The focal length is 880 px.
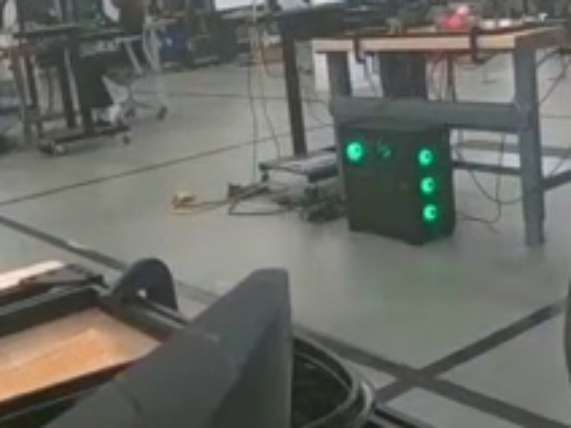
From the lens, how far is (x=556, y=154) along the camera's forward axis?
12.488 ft

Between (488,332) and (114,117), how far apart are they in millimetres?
3185

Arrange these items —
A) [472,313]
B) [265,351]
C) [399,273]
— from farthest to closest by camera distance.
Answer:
[399,273] > [472,313] > [265,351]

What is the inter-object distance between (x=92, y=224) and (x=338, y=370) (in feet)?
12.60

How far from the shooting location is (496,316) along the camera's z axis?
108.24 inches

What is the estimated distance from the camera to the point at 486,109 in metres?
3.40

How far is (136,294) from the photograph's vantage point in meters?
0.77

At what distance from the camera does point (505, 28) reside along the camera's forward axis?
3.25 m

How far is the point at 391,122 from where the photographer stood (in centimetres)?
350.4

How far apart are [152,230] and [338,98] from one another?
3.550 ft

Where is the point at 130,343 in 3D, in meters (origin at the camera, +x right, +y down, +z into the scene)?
(-0.121, 0.101, 0.699)

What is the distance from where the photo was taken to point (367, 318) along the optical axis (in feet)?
9.37

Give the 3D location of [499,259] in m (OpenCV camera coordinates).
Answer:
(0.807, 0.170, 3.237)

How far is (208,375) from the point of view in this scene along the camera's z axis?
78 millimetres

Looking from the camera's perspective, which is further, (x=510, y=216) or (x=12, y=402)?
(x=510, y=216)

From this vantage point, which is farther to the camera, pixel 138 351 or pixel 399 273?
pixel 399 273

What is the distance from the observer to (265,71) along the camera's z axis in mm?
5062

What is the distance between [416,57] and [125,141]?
7.490ft

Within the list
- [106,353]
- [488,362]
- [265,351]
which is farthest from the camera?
[488,362]

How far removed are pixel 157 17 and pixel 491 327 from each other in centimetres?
324.1

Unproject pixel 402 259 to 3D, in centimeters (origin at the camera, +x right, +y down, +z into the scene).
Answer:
(45.8, 17.5, 336.3)

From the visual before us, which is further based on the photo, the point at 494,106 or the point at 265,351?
the point at 494,106

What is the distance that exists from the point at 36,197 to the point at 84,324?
4.19 m
